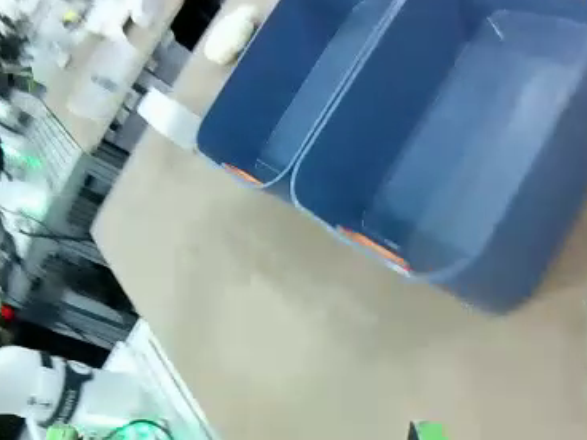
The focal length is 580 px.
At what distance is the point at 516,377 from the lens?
0.371 metres

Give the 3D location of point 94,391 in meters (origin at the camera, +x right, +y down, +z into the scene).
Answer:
(-0.328, 0.283, 0.889)

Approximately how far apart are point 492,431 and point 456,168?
8.67 inches

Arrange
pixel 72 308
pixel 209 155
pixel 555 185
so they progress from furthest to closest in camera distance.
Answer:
pixel 72 308
pixel 209 155
pixel 555 185

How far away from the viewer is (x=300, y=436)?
480 mm

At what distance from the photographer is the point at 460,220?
45.7 cm

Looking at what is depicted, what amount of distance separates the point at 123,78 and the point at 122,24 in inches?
14.09

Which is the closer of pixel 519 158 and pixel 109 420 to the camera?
pixel 519 158

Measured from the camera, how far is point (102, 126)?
1.741 meters

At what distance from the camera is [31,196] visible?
73.14 inches

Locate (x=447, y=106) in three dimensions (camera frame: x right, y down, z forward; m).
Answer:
(0.143, -0.107, 0.518)

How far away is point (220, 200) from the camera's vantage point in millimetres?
735

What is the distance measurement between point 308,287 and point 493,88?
255 millimetres

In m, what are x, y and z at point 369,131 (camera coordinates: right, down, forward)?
(0.067, -0.078, 0.502)

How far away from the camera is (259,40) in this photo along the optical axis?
640 millimetres

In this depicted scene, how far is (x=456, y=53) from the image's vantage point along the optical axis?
1.731 feet

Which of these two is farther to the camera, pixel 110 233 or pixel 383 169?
pixel 110 233

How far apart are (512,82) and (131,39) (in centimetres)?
176.5

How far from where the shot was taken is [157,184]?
891mm

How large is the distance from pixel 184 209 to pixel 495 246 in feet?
1.765

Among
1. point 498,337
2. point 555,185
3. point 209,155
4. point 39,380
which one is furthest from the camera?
point 39,380

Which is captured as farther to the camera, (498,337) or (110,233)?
(110,233)

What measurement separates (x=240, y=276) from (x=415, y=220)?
0.231 metres
